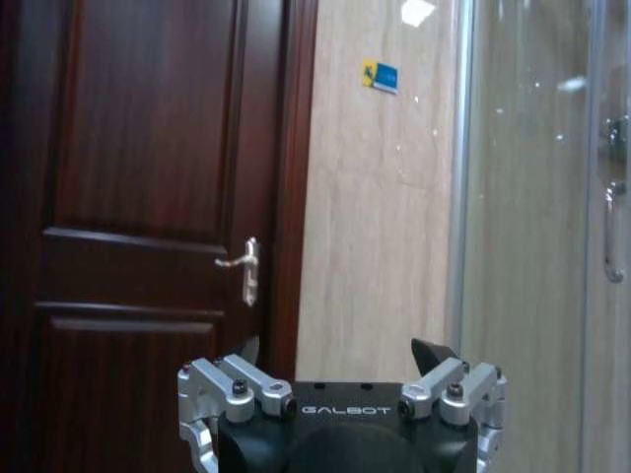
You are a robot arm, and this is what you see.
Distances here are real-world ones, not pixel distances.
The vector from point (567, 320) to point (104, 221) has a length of 1150 millimeters.
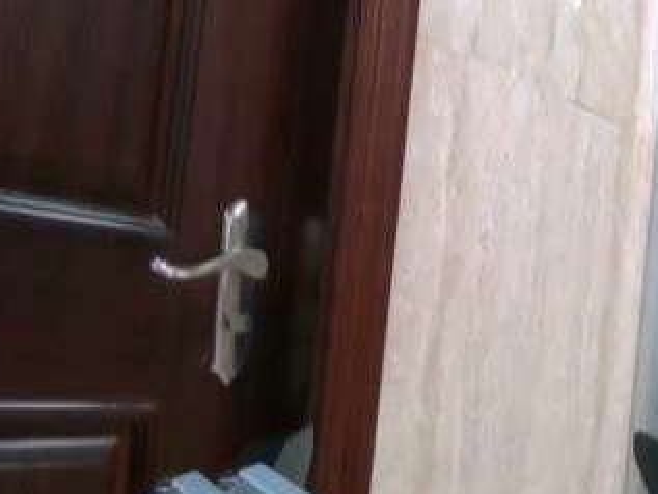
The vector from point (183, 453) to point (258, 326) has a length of 124 millimeters.
